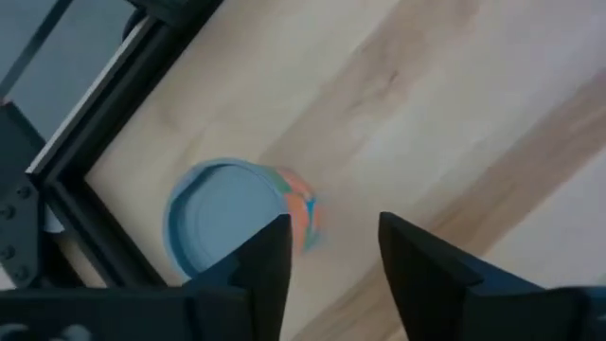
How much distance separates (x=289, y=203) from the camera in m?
0.137

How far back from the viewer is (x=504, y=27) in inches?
6.61

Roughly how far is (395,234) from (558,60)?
15.0cm

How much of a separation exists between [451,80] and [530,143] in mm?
53

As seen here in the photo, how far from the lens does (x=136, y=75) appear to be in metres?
0.211

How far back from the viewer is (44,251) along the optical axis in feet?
0.734

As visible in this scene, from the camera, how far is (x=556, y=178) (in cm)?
15.8

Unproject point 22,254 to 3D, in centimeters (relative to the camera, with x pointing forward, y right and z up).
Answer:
(22.4, -20.9, -6.0)

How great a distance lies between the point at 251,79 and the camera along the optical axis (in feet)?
0.672

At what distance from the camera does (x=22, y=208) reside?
227mm

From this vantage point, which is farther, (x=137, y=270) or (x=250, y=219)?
(x=137, y=270)

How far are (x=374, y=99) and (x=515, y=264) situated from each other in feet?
0.386

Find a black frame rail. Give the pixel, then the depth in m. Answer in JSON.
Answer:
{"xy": [91, 204], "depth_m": 0.225}

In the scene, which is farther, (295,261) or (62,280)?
(62,280)

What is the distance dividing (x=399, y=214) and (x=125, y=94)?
0.660 feet

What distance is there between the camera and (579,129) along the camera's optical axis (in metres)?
0.156

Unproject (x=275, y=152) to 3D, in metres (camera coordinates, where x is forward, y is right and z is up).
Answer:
(0.198, -0.020, 0.014)

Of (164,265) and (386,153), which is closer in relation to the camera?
(386,153)
